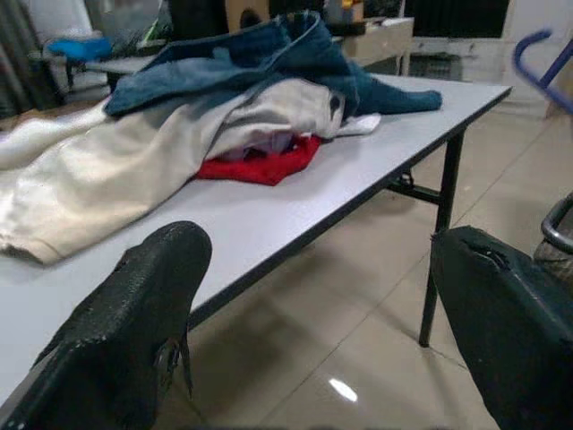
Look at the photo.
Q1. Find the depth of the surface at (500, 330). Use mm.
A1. around 69 mm

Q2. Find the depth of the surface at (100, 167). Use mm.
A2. around 398 mm

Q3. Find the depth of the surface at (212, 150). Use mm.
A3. around 433 mm

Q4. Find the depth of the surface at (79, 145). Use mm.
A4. around 420 mm

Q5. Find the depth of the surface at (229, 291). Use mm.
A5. around 289 mm

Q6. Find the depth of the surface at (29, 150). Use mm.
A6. around 430 mm

